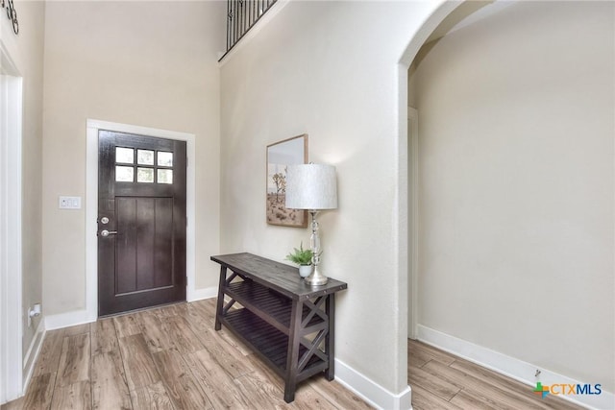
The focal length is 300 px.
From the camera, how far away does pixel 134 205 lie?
3146 millimetres

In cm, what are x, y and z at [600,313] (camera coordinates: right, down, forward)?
(168, 62, 170)

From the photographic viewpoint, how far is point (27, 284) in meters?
2.05

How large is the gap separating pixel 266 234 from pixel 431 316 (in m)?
1.61

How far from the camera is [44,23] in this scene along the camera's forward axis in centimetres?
272

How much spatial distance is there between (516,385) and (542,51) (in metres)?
2.17

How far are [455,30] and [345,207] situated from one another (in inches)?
67.4

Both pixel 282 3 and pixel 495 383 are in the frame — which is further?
pixel 282 3

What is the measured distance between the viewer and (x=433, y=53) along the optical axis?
2.47m

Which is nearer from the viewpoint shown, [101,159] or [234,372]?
[234,372]

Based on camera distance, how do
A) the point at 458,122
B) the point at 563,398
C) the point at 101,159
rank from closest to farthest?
the point at 563,398
the point at 458,122
the point at 101,159

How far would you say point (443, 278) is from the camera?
242 centimetres

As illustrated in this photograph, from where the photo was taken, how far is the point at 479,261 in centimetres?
221

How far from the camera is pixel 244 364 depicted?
7.06 ft

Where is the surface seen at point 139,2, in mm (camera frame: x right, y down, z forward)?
(-1821, -2201, 3211)

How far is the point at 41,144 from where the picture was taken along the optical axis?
2.66 meters

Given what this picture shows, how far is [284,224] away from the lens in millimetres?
2510

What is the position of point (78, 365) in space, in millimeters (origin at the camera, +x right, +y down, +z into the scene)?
(-1659, 1162, 2141)

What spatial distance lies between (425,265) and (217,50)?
3.52 meters

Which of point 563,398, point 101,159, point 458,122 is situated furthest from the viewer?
point 101,159

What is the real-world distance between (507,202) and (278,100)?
6.51 feet

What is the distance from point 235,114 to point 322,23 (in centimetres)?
155

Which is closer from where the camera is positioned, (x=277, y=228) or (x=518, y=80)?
(x=518, y=80)
